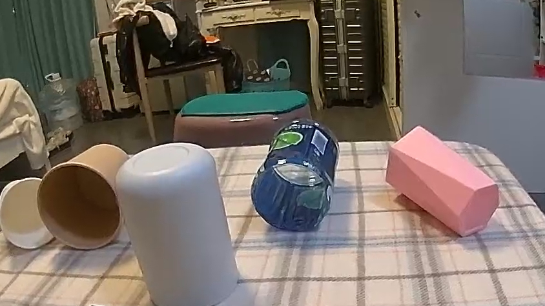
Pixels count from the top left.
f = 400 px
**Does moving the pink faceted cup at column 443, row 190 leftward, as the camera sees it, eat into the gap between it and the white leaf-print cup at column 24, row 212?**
yes

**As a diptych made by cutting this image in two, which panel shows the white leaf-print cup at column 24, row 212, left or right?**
left

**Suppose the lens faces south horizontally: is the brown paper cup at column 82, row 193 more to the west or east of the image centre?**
east

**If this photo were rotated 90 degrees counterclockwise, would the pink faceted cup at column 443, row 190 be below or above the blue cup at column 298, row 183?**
above

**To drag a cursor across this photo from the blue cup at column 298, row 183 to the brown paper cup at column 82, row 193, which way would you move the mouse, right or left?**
left

